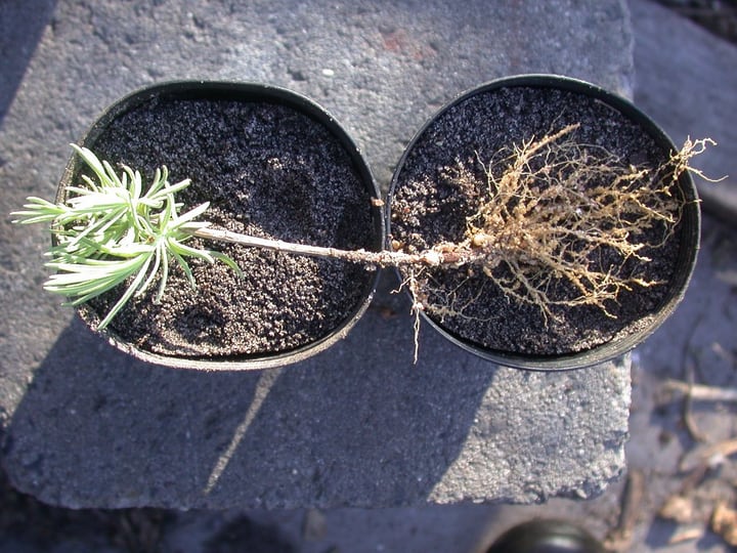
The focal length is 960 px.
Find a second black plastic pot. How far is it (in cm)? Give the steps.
Position in the image: (516, 127)
Edge pixels: (470, 90), (608, 357)
Span in the image = √((608 - 470)² + (357 - 90)²) = 301 px
Physical span ≈ 10.3 cm
Distance = focal length × physical span / span in the image = 960 × 10.3 / 301 = 32.9 cm
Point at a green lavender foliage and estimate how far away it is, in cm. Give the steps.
Position in the image: (118, 235)
Edge pixels: (15, 220), (226, 255)
Span in the image = √((226 - 15)² + (255 - 220)²) = 214 px
Physical span ≈ 6.6 cm
Distance = focal length × physical span / span in the image = 960 × 6.6 / 214 = 29.6 cm
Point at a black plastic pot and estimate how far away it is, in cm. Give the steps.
Position in the image: (220, 158)
Edge pixels: (183, 81), (312, 354)
Span in the image = √((312 - 183)² + (354 - 81)²) = 302 px
Physical span ≈ 10.1 cm
Distance = focal length × physical span / span in the image = 960 × 10.1 / 302 = 32.1 cm
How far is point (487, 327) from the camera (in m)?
0.330
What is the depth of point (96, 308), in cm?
32.0
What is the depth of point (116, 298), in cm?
32.0
